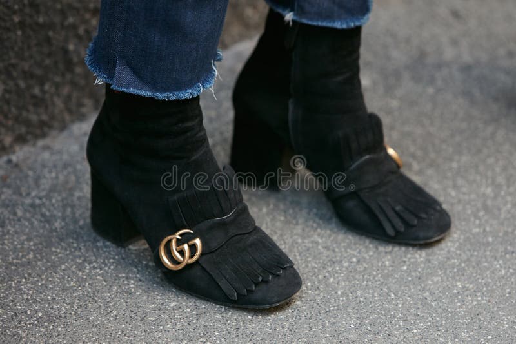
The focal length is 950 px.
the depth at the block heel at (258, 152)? About 102.9 cm.
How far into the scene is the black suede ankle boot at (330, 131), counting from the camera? About 96.8 cm.
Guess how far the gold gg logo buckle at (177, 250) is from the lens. About 86.1 cm.
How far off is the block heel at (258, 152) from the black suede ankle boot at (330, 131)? About 9.8 cm.
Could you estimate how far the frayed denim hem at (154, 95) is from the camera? About 82.1 cm.
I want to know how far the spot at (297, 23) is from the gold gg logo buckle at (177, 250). About 26.1 cm.
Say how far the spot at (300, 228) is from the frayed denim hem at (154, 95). About 24.6 cm.
